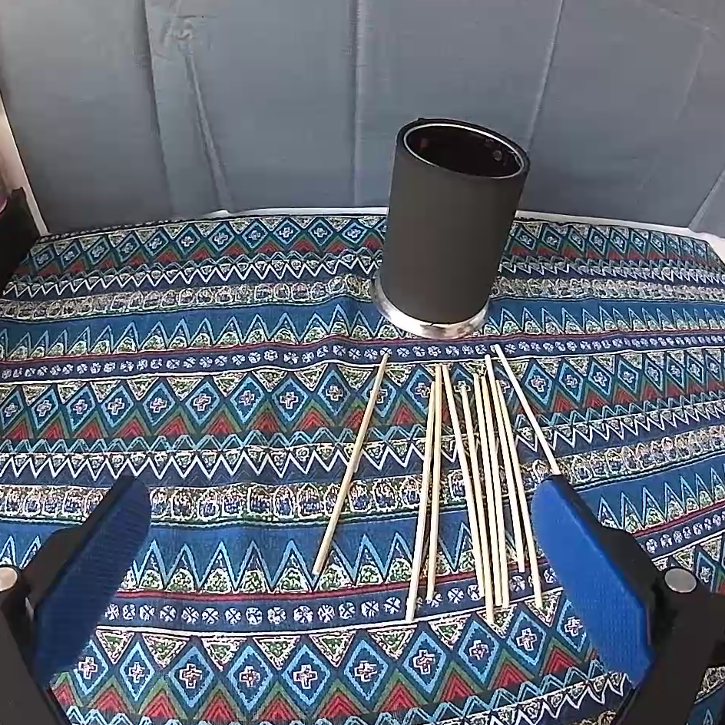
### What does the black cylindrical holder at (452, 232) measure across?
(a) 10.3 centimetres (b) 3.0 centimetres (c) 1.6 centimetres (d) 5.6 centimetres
(a) 10.3 centimetres

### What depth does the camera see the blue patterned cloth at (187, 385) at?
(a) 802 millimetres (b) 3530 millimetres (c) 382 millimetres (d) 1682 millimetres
(c) 382 millimetres

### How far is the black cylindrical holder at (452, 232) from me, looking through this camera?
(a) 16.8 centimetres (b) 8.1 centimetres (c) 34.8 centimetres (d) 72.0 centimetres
(c) 34.8 centimetres

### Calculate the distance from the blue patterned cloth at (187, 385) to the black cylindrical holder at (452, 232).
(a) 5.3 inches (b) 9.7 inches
(b) 9.7 inches

